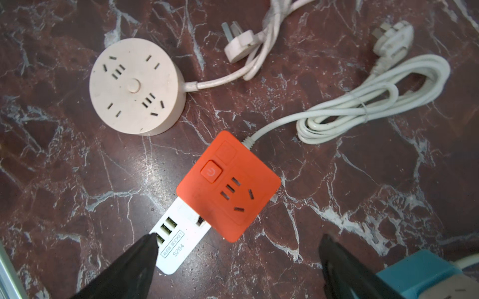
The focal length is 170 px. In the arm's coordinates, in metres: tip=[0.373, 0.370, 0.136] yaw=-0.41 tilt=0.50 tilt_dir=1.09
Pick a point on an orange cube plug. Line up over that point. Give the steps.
Orange cube plug: pixel (227, 186)
Going straight down, the gripper lands at: (234, 221)
Offset right in the image ≈ -0.005 m
Offset up in the image ≈ 0.024 m
Image right, in the arm's axes = (cos(yaw), sin(yaw)) = (cos(-0.41), sin(-0.41)) = (0.917, -0.399)
Image up, in the arm's axes = (-sin(yaw), cos(yaw)) = (0.399, 0.917)
Move = offset right × image right + offset up × image up = -0.005 × (0.917, -0.399) + 0.024 × (0.399, 0.917) = (0.005, 0.024) m
Target = tip + move = (0.373, 0.370) + (0.005, 0.024) = (0.378, 0.394) m
Distance to move = √(0.005² + 0.024²) = 0.025 m
Lined up before the move (within 0.02 m)? 0.025 ≥ 0.02, so no
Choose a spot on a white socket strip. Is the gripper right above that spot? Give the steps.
White socket strip: pixel (176, 238)
Going straight down, the gripper lands at: (234, 221)
Offset right in the image ≈ -0.063 m
Offset up in the image ≈ -0.043 m
Image right, in the arm's axes = (cos(yaw), sin(yaw)) = (cos(-0.41), sin(-0.41)) = (0.917, -0.399)
Image up, in the arm's axes = (-sin(yaw), cos(yaw)) = (0.399, 0.917)
Move = offset right × image right + offset up × image up = -0.063 × (0.917, -0.399) + (-0.043) × (0.399, 0.917) = (-0.075, -0.014) m
Target = tip + move = (0.373, 0.370) + (-0.075, -0.014) = (0.298, 0.356) m
Distance to move = √((-0.075)² + (-0.014)²) = 0.076 m
Lined up (within 0.02 m)? 0.076 ≥ 0.02, so no
